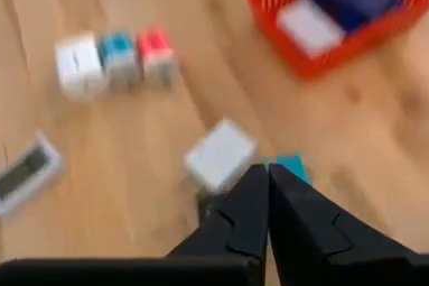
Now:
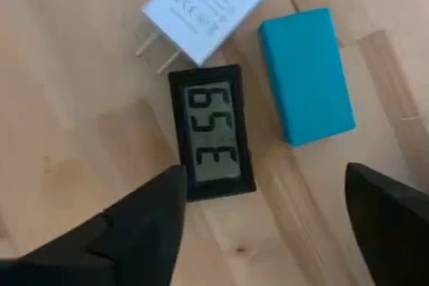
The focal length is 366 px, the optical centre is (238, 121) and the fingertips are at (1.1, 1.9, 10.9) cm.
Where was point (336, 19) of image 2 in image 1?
[307, 158]
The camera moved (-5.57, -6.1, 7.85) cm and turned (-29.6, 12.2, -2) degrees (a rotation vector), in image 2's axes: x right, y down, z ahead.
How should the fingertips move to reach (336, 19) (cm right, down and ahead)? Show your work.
In image 1: (307, 158)
Lens distortion: small
Without the rotation = (307, 158) rotated by (29.6, -12.2, 2) degrees = (231, -39)
Shift in x = 231 - 336 = -105 px
Pixels from centre = 231 - 238 = -7 px
Depth = (focal length * move right - pixels from centre * move ahead) / shift = (366 * (-5.57) - (-7) * 7.85) / (-105) = (-2038.62 - (-54.95)) / (-105) = -1983.67 / (-105) = 18.9 cm
Right of the camera = (x - centre x) * depth / focal length = (336 - 238) * 18.9 / 366 = 5.1 cm
Down from the camera = (y - centre y) * depth / focal length = (19 - 121) * 18.9 / 366 = -5.3 cm
From the fingertips = (right, down, depth) - fingertips = (5.1, -5.3, 18.9) - (1.1, 1.9, 10.9) = (4.0, -7.2, 8.0) cm
Between the fingers? no
